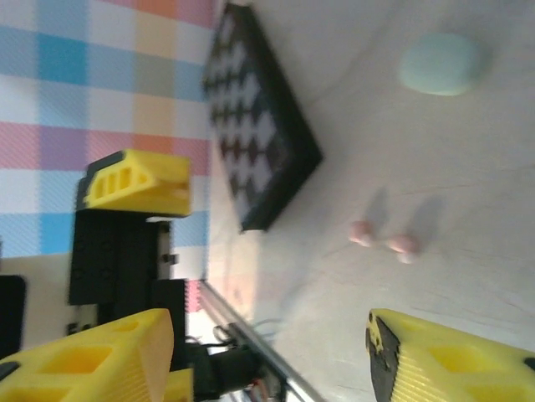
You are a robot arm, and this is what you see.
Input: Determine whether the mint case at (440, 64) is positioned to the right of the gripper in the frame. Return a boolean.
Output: true
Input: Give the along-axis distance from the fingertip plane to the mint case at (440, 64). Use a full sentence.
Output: Along where the gripper points, the separation between its tips and the mint case at (440, 64) is 7.3in.
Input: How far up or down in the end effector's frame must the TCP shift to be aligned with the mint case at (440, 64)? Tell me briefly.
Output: Go 2.3in up.
